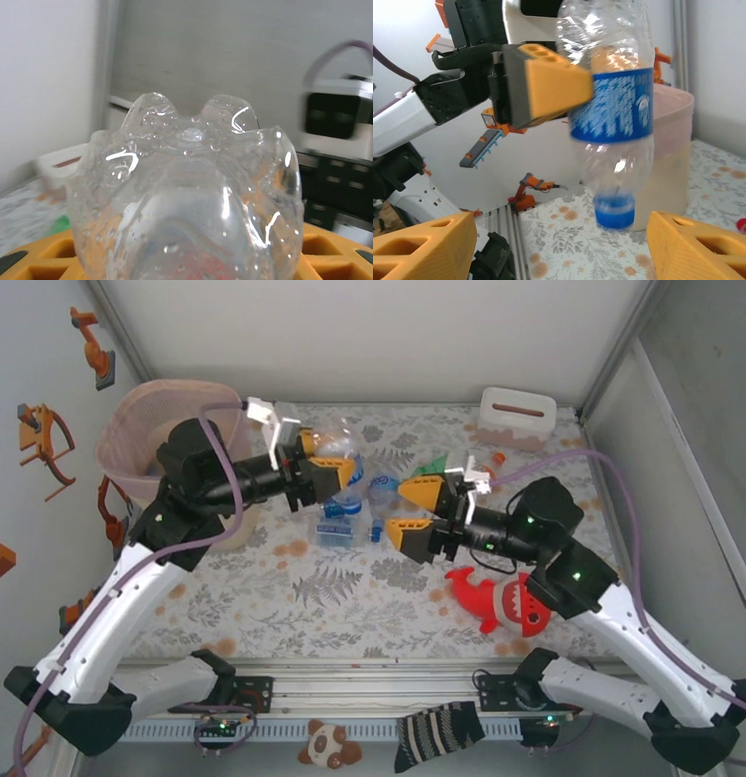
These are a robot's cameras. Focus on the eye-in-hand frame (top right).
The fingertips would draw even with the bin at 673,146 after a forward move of 33.7 cm.
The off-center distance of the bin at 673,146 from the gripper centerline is 22.7 cm to the right.
